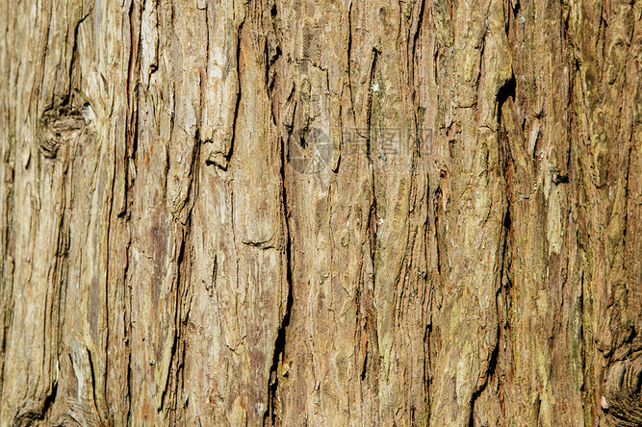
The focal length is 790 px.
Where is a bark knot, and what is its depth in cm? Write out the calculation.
Location: (58, 128)
Edge pixels: (40, 152), (76, 108)
Size in the image = √((76 − 40)² + (152 − 108)²) = 57 px
Real size ≈ 3.2 cm
Distance = focal length × real size ÷ size in the image = 790 × 3.2 ÷ 57 = 44.4 cm
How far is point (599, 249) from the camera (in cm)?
40.4
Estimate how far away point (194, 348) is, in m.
0.411
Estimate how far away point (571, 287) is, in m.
0.405
